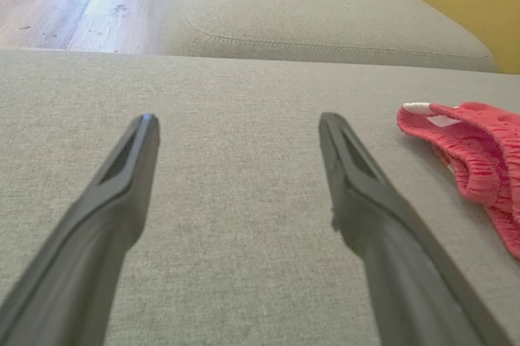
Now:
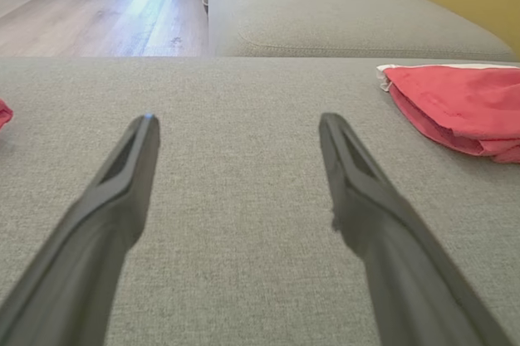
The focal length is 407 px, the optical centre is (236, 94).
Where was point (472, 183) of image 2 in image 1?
[512, 317]
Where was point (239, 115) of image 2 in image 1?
[167, 180]
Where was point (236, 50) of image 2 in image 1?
[181, 38]
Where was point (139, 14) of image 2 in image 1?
out of view
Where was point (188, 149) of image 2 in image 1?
hidden
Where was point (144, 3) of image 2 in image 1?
out of view
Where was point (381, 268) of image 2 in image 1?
on the gripper
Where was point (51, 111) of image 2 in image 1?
out of view
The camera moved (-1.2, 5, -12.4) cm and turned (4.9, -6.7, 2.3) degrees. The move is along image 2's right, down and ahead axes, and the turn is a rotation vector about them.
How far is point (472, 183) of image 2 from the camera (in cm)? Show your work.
Same point in image 1: (512, 317)
Lens distortion: too large to triangulate
Depth by eye ≈ 28.1 cm
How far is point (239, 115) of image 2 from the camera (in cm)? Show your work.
Same point in image 1: (167, 180)
Lens distortion: small
Corrected for the turn = (167, 180) rotated by (-4.9, 6.7, -2.3) degrees = (218, 218)
Parallax in y = 218 − 115 = 103 px
Pixels from centre = 218 − 94 = 124 px
Depth = (focal length × move down − pixels from centre × move ahead) / parallax = (407 × 5 − 124 × (-12.4)) / 103 = (2035 − (-1537.6)) / 103 = 3572.6 / 103 = 34.7 cm
